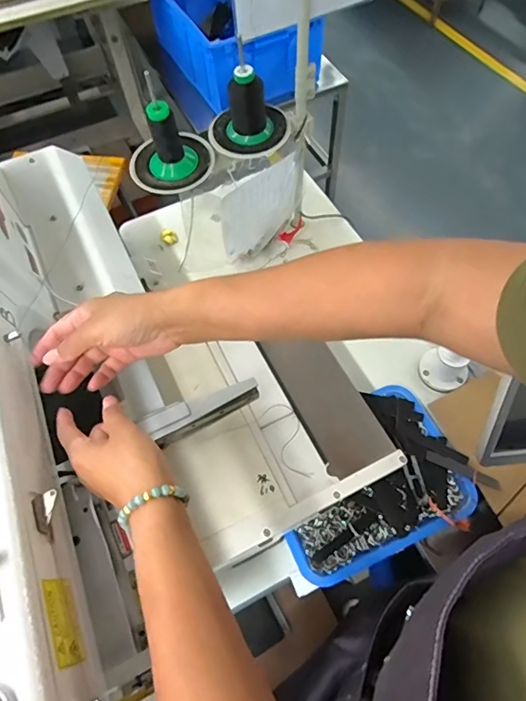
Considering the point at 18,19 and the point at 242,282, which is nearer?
the point at 242,282

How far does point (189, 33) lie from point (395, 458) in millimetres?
1249

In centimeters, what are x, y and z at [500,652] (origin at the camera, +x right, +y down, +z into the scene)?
(11.6, 14.7, 22.3)

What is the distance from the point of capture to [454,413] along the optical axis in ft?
2.315

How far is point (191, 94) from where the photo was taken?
1428 millimetres

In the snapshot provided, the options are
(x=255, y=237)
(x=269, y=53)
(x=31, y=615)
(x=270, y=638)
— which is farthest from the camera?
(x=269, y=53)

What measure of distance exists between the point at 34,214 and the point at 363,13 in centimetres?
235.2

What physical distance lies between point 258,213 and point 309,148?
1035mm

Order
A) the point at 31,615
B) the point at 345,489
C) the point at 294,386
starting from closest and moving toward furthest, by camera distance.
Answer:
1. the point at 31,615
2. the point at 345,489
3. the point at 294,386

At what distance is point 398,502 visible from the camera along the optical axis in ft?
2.174

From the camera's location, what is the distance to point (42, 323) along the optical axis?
23.66 inches

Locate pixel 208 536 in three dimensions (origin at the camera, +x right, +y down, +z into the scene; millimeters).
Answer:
(-67, 227, 557)

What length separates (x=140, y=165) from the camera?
68.2cm

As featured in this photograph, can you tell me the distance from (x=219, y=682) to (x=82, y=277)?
20.64 inches

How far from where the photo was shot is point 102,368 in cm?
45.1

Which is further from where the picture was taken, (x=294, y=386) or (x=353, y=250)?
(x=294, y=386)

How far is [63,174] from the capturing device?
74.7 cm

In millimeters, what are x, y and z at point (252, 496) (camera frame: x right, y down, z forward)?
(-13, 185, 578)

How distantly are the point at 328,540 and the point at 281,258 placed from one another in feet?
1.757

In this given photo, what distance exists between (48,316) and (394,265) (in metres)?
0.464

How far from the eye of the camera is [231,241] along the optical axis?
868 millimetres

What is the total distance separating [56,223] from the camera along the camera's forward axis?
69.8 cm

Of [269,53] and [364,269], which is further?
[269,53]
